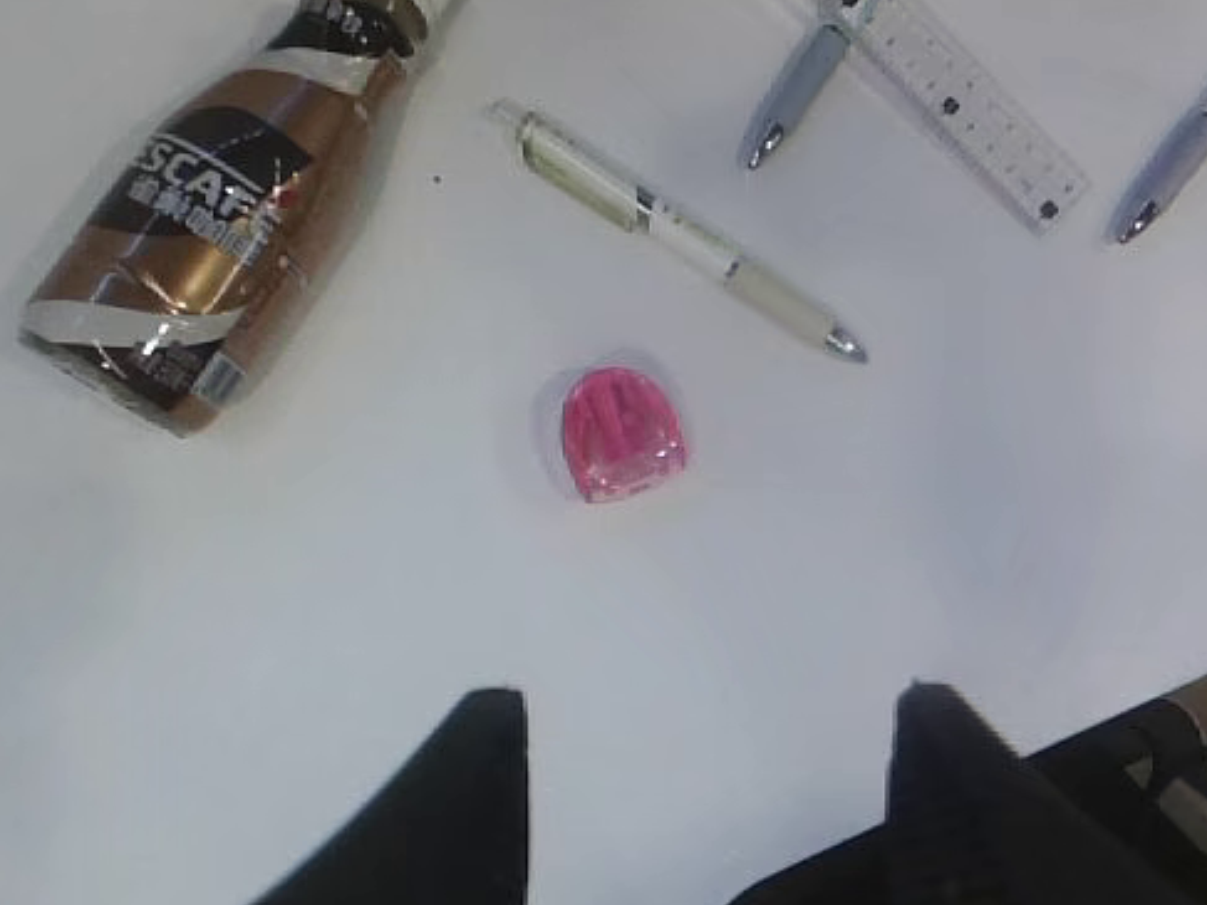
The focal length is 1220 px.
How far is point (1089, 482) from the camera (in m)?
0.419
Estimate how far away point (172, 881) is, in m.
0.373
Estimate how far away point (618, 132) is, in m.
0.413
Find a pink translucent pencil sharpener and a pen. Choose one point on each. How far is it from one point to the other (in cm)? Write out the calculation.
Pink translucent pencil sharpener: at (625, 450), depth ≈ 38.6 cm
Pen: at (571, 164), depth ≈ 40.2 cm
Gap in the image plane ≈ 9.6 cm
Depth gap = 40.2 − 38.6 = 1.6 cm
Total distance = √(gap in the image plane² + depth gap²) = √(9.6² + 1.6²) = 9.7 cm
